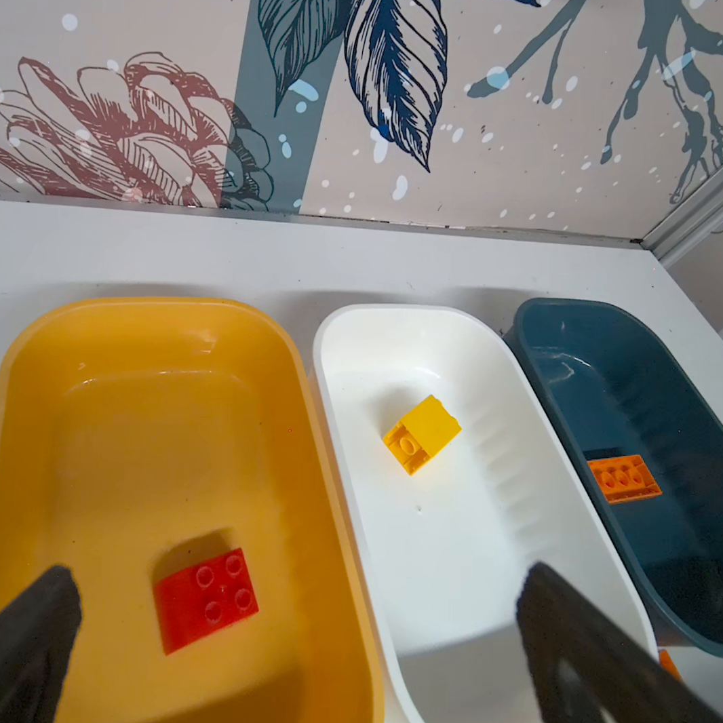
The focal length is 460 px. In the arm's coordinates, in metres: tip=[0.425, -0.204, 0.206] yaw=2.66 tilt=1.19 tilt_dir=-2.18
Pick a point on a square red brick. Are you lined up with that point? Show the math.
Square red brick: at (207, 599)
Going straight down, the gripper lands at: (189, 672)
Gap right in the picture ≈ 0.003 m
Gap up in the picture ≈ 0.026 m
Picture right, in the arm's axes = (cos(yaw), sin(yaw)) = (cos(2.66), sin(2.66)) = (-0.886, 0.463)
Picture up, in the arm's axes = (-sin(yaw), cos(yaw)) = (-0.463, -0.886)
Move = gap right × picture right + gap up × picture up = 0.003 × (-0.886, 0.463) + 0.026 × (-0.463, -0.886) = (-0.015, -0.022) m
Target = tip + move = (0.425, -0.204) + (-0.015, -0.022) = (0.410, -0.226) m
Distance to move = √((-0.015)² + (-0.022)²) = 0.027 m
Lined up (within 0.02 m)? 0.027 ≥ 0.02, so no
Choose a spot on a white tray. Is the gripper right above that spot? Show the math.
White tray: at (458, 561)
Going straight down, the gripper lands at: (189, 672)
Gap right in the picture ≈ 0.168 m
Gap up in the picture ≈ 0.060 m
Picture right, in the arm's axes = (cos(yaw), sin(yaw)) = (cos(2.66), sin(2.66)) = (-0.886, 0.463)
Picture up, in the arm's axes = (-sin(yaw), cos(yaw)) = (-0.463, -0.886)
Move = gap right × picture right + gap up × picture up = 0.168 × (-0.886, 0.463) + 0.060 × (-0.463, -0.886) = (-0.177, 0.025) m
Target = tip + move = (0.425, -0.204) + (-0.177, 0.025) = (0.248, -0.179) m
Distance to move = √((-0.177)² + 0.025²) = 0.179 m
Lined up (within 0.02 m)? 0.179 ≥ 0.02, so no
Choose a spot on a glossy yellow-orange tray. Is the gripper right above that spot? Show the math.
Glossy yellow-orange tray: at (41, 420)
Going straight down, the gripper lands at: (189, 672)
Gap right in the picture ≈ -0.103 m
Gap up in the picture ≈ 0.110 m
Picture right, in the arm's axes = (cos(yaw), sin(yaw)) = (cos(2.66), sin(2.66)) = (-0.886, 0.463)
Picture up, in the arm's axes = (-sin(yaw), cos(yaw)) = (-0.463, -0.886)
Move = gap right × picture right + gap up × picture up = -0.103 × (-0.886, 0.463) + 0.110 × (-0.463, -0.886) = (0.040, -0.145) m
Target = tip + move = (0.425, -0.204) + (0.040, -0.145) = (0.465, -0.349) m
Distance to move = √(0.040² + (-0.145)²) = 0.150 m
Lined up (within 0.02 m)? 0.150 ≥ 0.02, so no
